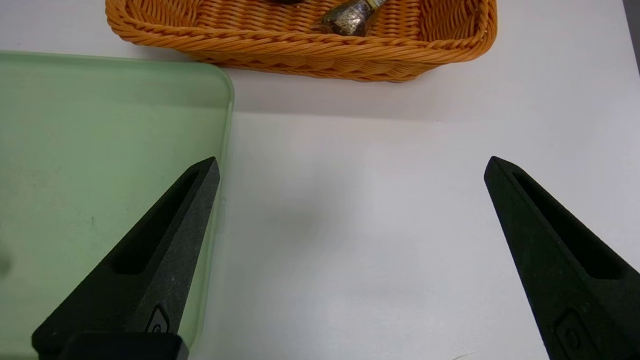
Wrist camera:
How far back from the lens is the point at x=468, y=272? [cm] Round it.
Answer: about 29 cm
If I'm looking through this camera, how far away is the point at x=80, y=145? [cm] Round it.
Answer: about 32 cm
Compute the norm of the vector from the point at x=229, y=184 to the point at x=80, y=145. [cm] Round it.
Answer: about 14 cm
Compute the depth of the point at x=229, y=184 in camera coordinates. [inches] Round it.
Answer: about 12 in
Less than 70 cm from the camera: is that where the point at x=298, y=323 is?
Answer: yep
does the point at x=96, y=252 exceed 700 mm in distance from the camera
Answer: nope
